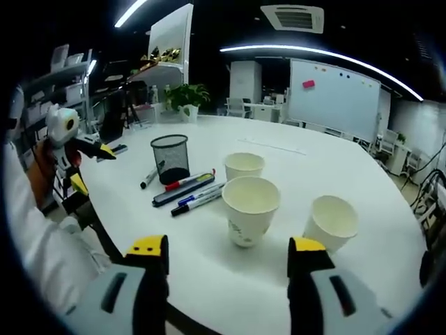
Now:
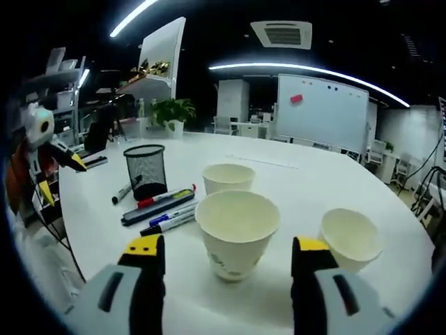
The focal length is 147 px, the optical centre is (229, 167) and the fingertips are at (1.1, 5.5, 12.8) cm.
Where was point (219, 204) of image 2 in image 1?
[237, 187]
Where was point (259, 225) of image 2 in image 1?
[267, 203]
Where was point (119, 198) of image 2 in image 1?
[147, 183]
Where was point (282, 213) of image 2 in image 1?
[284, 196]
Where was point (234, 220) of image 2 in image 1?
[248, 199]
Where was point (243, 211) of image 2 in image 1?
[255, 193]
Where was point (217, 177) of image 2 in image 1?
[235, 165]
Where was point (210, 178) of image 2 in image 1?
[230, 166]
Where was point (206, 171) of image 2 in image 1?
[226, 159]
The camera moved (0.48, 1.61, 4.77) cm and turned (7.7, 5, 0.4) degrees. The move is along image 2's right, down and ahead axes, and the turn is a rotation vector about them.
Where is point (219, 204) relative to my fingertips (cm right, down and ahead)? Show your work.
In image 1: (237, 187)
Lens distortion: small
With the camera's turn undone = (237, 187) rotated by (-7.7, -5, -0.4) degrees = (224, 208)
Shift in x = 224 - 219 = 5 px, too small to triangulate
Estimated depth: about 14.6 cm
Right of the camera = (x - centre x) * depth / focal length = (219 - 229) * 14.6 / 147 = -1.0 cm
Down from the camera = (y - centre y) * depth / focal length = (204 - 167) * 14.6 / 147 = 3.7 cm
Offset = (right, down, depth) - fingertips = (-1.0, 3.7, 14.6) - (1.1, 5.5, 12.8) = (-2.1, -1.8, 1.8) cm
Would closing now pinch that exact spot? no
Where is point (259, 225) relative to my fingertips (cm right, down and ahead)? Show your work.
In image 1: (267, 203)
Lens distortion: small
With the camera's turn undone = (267, 203) rotated by (-7.7, -5, -0.4) degrees = (255, 224)
Shift in x = 255 - 259 = -4 px, too small to triangulate
Estimated depth: about 14.1 cm
Right of the camera: about 3.1 cm
Down from the camera: about 5.9 cm
Offset = (right, down, depth) - fingertips = (3.1, 5.9, 14.1) - (1.1, 5.5, 12.8) = (2.0, 0.4, 1.3) cm
Would closing now pinch that exact spot? maybe
